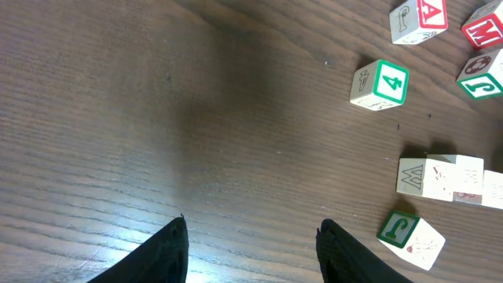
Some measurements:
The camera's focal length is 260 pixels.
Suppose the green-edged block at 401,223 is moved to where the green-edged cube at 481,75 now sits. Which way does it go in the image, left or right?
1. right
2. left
1. right
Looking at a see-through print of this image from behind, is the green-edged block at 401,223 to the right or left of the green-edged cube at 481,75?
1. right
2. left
1. right
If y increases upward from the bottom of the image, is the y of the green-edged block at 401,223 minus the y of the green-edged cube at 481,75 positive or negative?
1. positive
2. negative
2. negative
